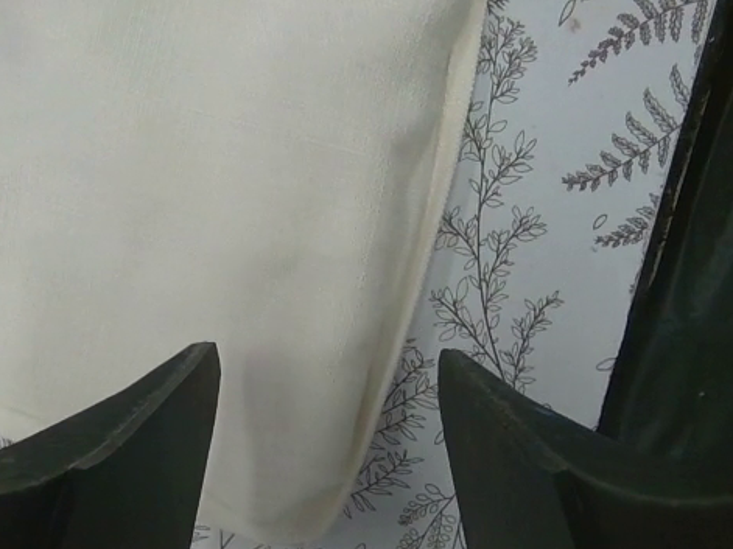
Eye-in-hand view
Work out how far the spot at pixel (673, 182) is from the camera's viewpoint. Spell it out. seven inches
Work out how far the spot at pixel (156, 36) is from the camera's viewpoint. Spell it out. seven inches
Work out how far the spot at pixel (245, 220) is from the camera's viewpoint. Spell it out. seven inches
